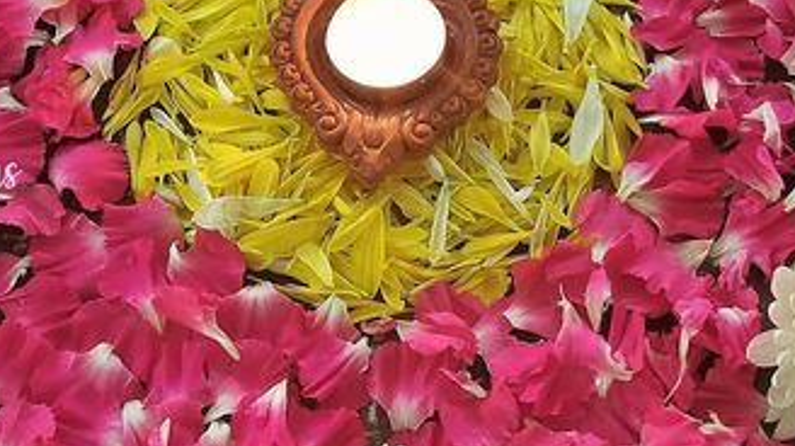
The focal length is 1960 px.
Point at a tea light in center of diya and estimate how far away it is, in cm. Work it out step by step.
Position in the image: (386, 37)
Opposite edges: (325, 47), (444, 27)
Size in the image = √((444 − 325)² + (47 − 27)²) = 121 px
Real size ≈ 3.5 cm
Distance = focal length × real size ÷ size in the image = 1960 × 3.5 ÷ 121 = 56.7 cm
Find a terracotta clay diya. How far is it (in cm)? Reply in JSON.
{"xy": [384, 56], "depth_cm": 57.3}
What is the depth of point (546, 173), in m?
0.583
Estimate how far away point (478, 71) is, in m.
0.579
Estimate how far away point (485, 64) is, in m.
0.580
